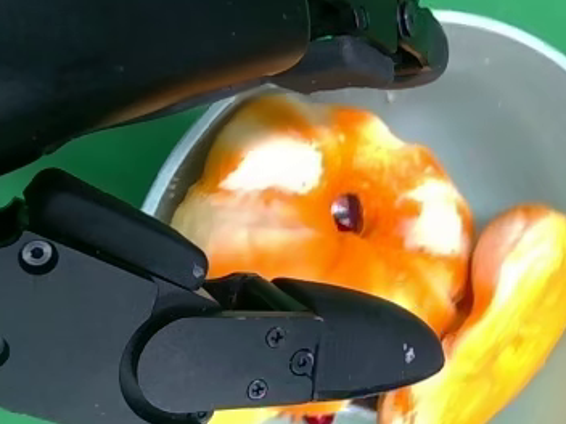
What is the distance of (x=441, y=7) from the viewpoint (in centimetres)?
29.5

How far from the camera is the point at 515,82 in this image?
23.3 cm

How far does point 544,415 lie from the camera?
263mm

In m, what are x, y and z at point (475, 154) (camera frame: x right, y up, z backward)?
(0.084, 0.025, -0.270)

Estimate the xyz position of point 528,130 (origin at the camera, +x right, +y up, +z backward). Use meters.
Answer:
(0.100, 0.033, -0.251)

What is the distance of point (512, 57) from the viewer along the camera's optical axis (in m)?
0.22

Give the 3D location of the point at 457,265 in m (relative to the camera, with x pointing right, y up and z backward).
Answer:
(0.067, -0.021, -0.237)

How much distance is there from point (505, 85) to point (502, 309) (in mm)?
85

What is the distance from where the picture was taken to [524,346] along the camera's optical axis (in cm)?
24.7

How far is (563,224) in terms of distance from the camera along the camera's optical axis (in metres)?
0.23

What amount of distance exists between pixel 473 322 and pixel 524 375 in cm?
4.8

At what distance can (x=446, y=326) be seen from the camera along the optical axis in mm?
234

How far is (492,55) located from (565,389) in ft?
0.48

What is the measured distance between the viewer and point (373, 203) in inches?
8.99

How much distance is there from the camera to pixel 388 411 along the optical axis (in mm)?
242
